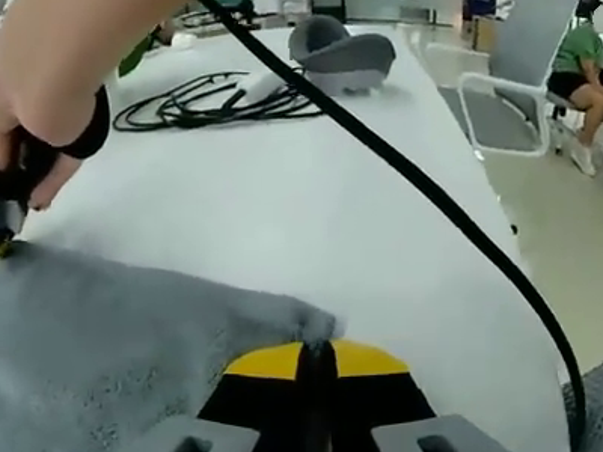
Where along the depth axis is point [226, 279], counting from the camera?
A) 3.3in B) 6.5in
B) 6.5in
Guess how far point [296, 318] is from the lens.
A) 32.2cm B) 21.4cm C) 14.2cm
C) 14.2cm
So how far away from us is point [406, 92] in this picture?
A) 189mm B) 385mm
B) 385mm
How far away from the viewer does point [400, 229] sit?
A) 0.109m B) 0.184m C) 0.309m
B) 0.184m
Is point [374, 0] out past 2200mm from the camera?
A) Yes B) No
A) Yes
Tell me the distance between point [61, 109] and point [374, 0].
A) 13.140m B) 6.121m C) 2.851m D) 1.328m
B) 6.121m
